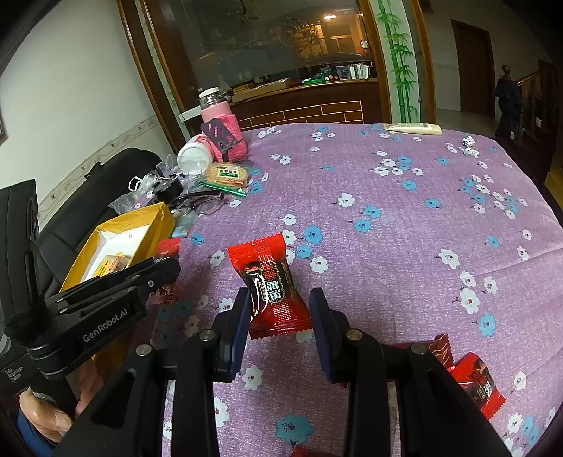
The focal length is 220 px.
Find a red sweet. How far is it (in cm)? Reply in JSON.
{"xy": [280, 311], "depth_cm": 11.9}
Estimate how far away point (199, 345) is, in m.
0.071
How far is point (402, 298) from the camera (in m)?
0.162
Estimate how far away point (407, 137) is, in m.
0.367
